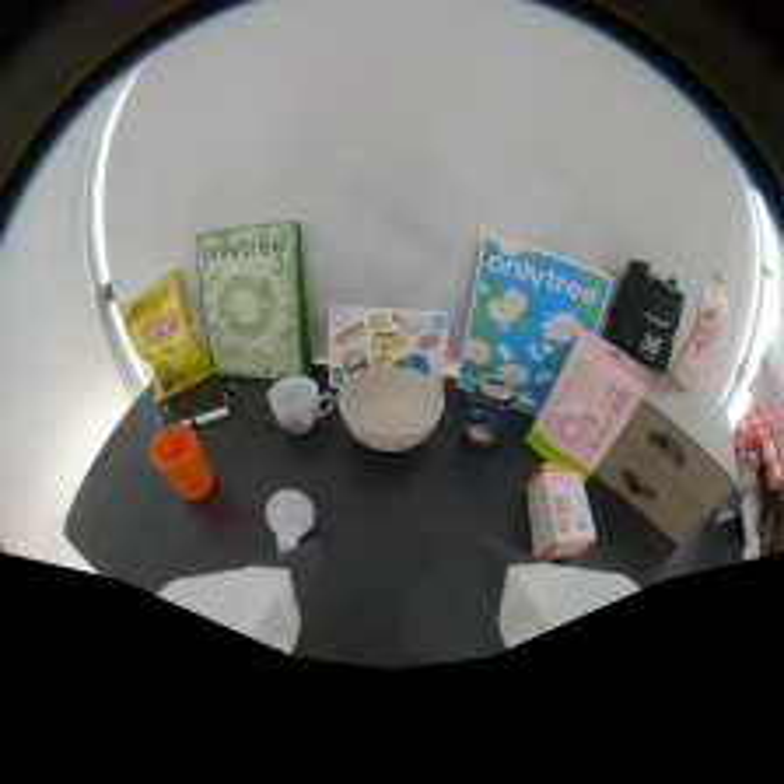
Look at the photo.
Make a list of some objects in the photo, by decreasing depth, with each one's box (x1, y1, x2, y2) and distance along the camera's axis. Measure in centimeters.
- beige bowl: [340, 368, 444, 452], 49.9 cm
- white mug: [270, 378, 332, 434], 47.7 cm
- green onlytree box: [196, 220, 312, 378], 46.7 cm
- yellow chip bag: [119, 270, 214, 402], 44.2 cm
- blue floral box: [455, 234, 612, 413], 41.5 cm
- pink package: [525, 329, 651, 480], 36.1 cm
- orange cup: [150, 424, 214, 500], 34.6 cm
- white light bulb: [266, 490, 315, 553], 30.1 cm
- orange and white box: [525, 462, 595, 560], 29.4 cm

